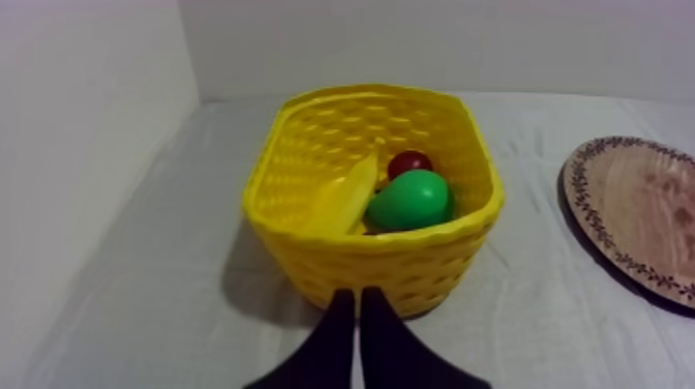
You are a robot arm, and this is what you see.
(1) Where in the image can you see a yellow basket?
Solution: (310, 248)
